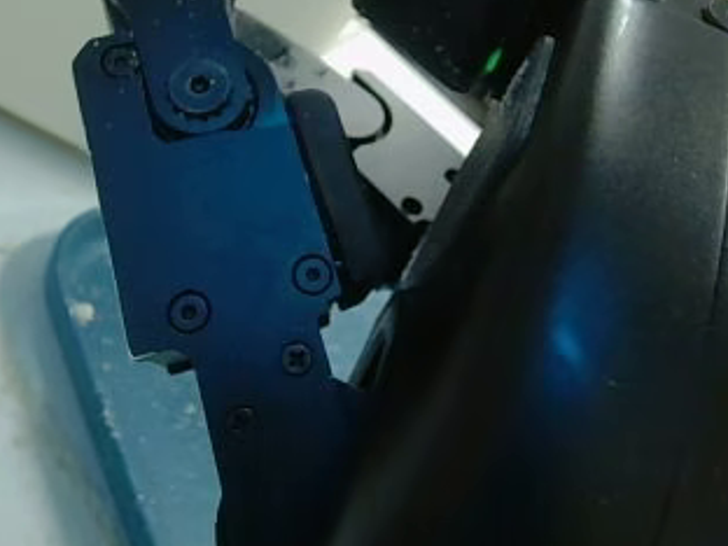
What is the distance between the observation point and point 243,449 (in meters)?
0.074

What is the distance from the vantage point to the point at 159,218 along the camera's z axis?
2.95 inches

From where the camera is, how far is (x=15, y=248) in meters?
0.214

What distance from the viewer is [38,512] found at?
17.2 centimetres

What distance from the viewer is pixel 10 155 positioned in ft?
0.774

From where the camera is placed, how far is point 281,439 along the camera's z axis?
74mm

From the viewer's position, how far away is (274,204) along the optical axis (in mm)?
75

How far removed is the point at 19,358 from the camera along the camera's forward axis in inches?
7.60
